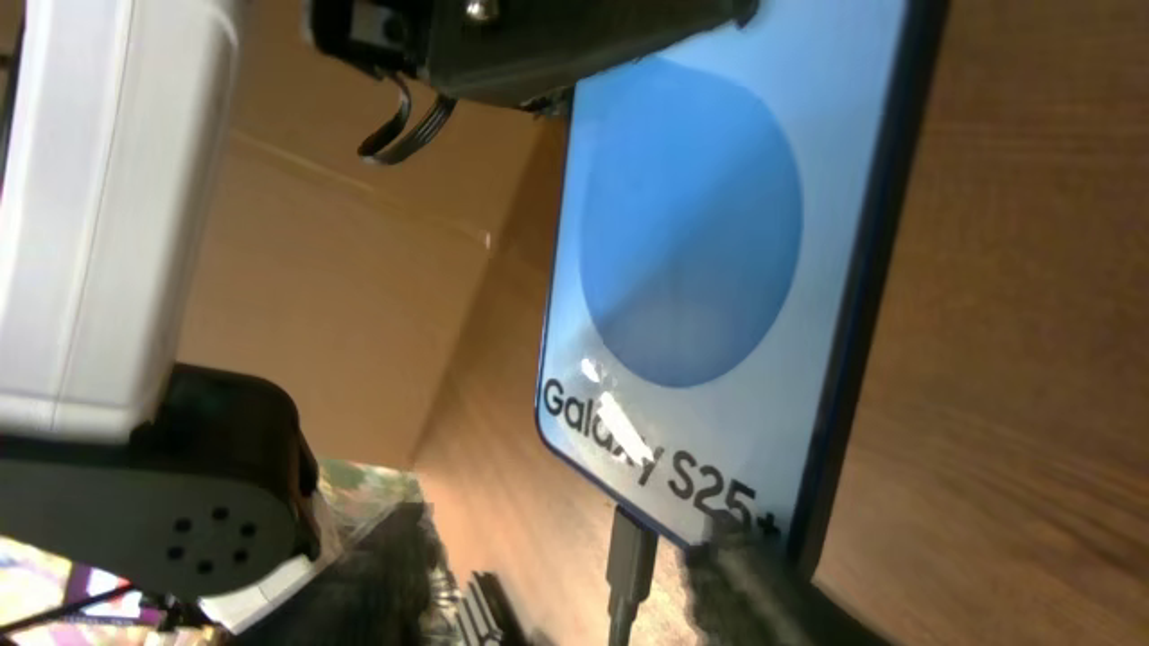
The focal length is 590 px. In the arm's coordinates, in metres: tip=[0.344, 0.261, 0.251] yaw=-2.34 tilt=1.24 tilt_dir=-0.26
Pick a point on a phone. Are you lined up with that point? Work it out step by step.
Phone: pixel (744, 135)
Where the gripper would land if lowered vertically: (671, 550)
Gap right in the image ≈ 0.043 m
Gap up in the image ≈ 0.056 m
Image right, in the arm's axes = (cos(yaw), sin(yaw)) = (cos(-2.34), sin(-2.34)) = (-0.696, -0.718)
Image up, in the arm's axes = (-sin(yaw), cos(yaw)) = (0.718, -0.696)
Move = gap right × image right + gap up × image up = 0.043 × (-0.696, -0.718) + 0.056 × (0.718, -0.696) = (0.010, -0.070) m
Goal = tip + move = (0.344, 0.261) + (0.010, -0.070) = (0.354, 0.191) m
Length of the move = √(0.010² + (-0.070)²) = 0.071 m
Lined up (within 0.02 m)? 0.071 ≥ 0.02, so no
